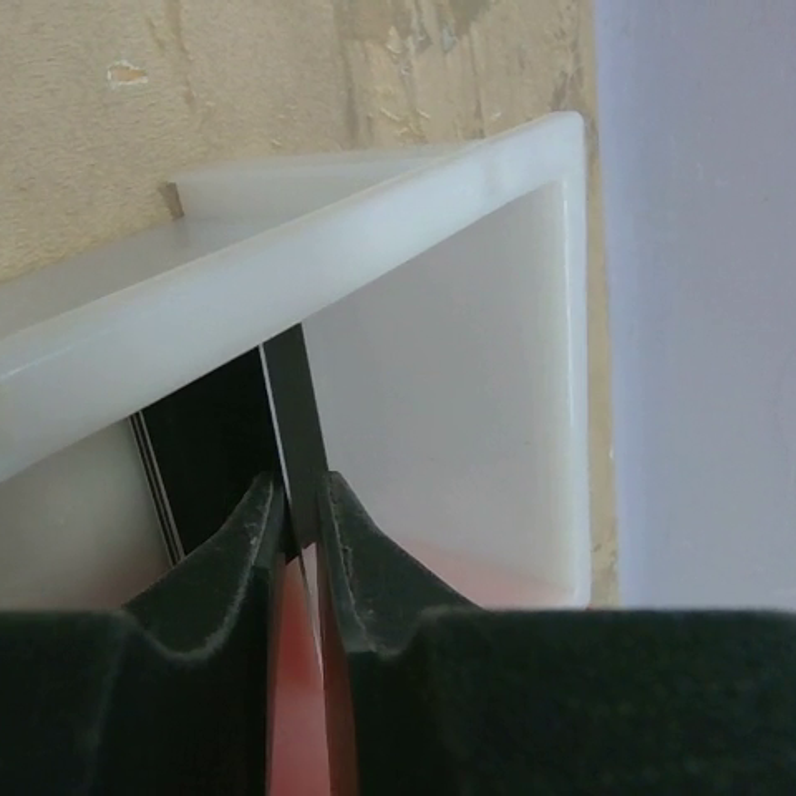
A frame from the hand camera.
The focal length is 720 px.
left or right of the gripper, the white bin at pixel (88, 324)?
left

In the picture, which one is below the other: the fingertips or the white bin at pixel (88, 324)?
the fingertips

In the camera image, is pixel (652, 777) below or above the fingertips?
below

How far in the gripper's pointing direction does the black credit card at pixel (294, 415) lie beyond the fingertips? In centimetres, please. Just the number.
0.7

